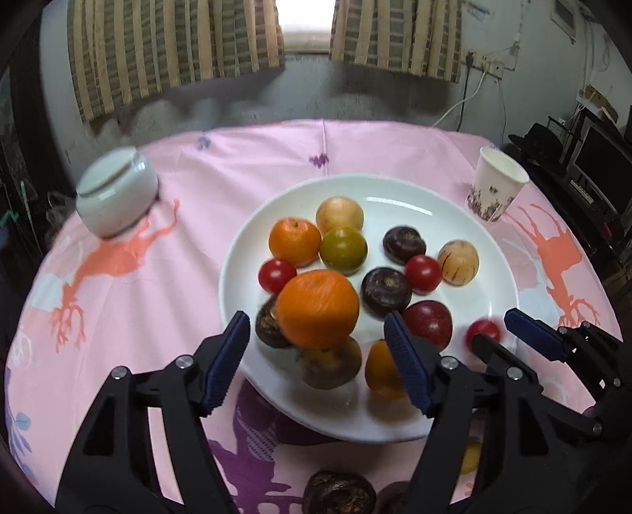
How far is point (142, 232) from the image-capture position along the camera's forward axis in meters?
0.25

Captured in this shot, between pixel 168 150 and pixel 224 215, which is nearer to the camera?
pixel 224 215

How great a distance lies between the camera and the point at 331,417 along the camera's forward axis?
117 millimetres

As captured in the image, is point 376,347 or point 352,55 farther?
point 352,55

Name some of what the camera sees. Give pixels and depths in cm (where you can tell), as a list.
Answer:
- paper cup (496,188): 21.2 cm
- blurred orange (318,308): 11.7 cm
- lidded white jar (115,194): 21.9 cm
- tomato (483,328)
- white plate (486,245): 20.2 cm

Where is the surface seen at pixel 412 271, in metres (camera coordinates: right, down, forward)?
(0.077, 0.016, 0.184)

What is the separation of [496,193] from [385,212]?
0.14 metres

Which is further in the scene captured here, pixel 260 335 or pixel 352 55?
pixel 352 55

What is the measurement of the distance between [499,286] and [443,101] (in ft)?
3.05

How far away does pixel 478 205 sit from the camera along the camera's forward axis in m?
0.24

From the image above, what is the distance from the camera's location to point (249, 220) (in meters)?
0.21

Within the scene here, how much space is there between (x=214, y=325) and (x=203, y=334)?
0.040 ft

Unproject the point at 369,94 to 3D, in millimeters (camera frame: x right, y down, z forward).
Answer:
(203, -590, 765)

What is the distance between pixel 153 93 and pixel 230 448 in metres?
1.09

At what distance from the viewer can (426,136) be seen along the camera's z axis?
0.40 m

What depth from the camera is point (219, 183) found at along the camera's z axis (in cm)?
29.4

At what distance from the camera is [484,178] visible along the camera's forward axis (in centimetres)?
22.2

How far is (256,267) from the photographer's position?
203 millimetres
